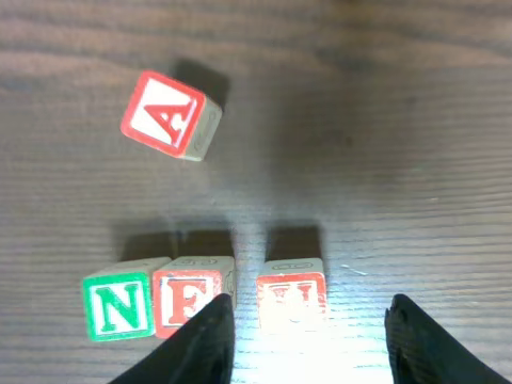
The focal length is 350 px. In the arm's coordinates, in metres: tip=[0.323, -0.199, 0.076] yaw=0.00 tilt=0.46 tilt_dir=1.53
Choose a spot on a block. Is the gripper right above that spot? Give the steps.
Block: pixel (172, 114)
Spot straight below the gripper: (302, 268)
Offset right in the image ≈ -0.057 m
Offset up in the image ≈ 0.067 m
Image right, in the arm's axes = (cos(yaw), sin(yaw)) = (cos(0.00), sin(0.00)) = (1.000, 0.000)
Image up, in the arm's axes = (-sin(yaw), cos(yaw)) = (0.000, 1.000)
Move = offset right × image right + offset up × image up = -0.057 × (1.000, 0.000) + 0.067 × (0.000, 1.000) = (-0.057, 0.067) m
Goal = tip + move = (0.323, -0.199) + (-0.057, 0.067) = (0.266, -0.132) m
Distance to move = √((-0.057)² + 0.067²) = 0.088 m
Lined up (within 0.02 m)? 0.088 ≥ 0.02, so no
